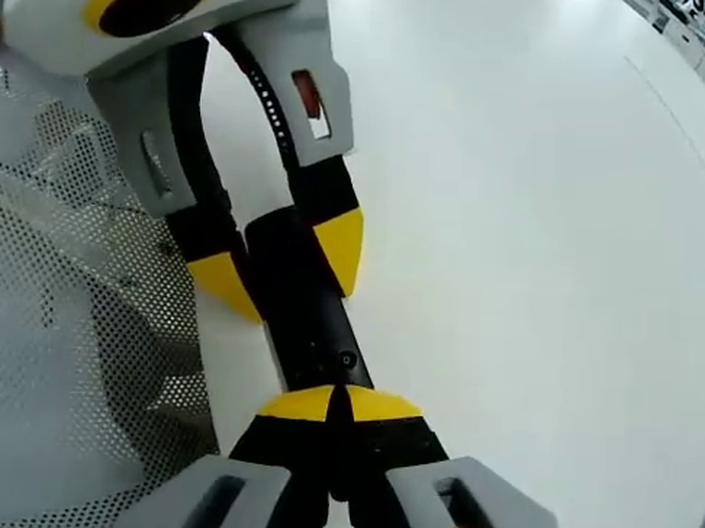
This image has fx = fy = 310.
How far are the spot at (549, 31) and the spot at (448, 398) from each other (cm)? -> 41.9cm.
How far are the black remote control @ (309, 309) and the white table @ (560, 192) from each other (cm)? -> 17.3cm.
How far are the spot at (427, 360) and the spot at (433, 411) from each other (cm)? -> 2.6cm.
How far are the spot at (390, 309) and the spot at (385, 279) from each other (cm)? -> 1.6cm.
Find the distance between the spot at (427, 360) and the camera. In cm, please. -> 14.0cm.
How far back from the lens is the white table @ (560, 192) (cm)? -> 16.4cm.
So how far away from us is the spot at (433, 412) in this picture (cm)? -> 13.1cm.
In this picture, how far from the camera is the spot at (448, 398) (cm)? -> 13.3cm.
